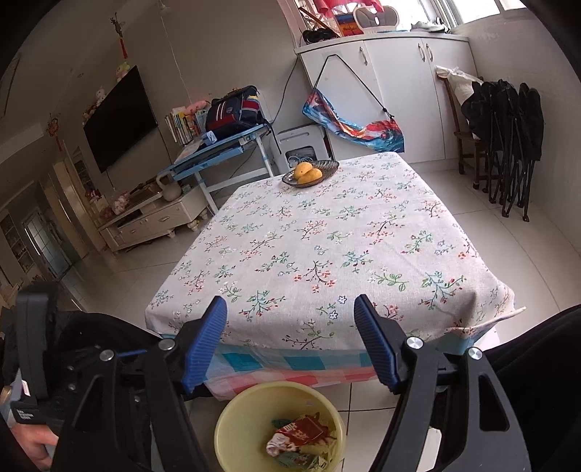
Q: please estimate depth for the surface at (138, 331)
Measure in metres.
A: I'd estimate 0.328 metres.
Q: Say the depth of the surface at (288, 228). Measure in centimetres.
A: That's 38.4 centimetres.
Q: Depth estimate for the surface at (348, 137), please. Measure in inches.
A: 47.2 inches.
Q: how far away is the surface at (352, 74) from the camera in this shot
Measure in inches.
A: The depth is 39.5 inches.
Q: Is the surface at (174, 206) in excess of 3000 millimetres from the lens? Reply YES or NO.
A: NO
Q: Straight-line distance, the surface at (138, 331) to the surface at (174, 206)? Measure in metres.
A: It's about 1.483 metres.
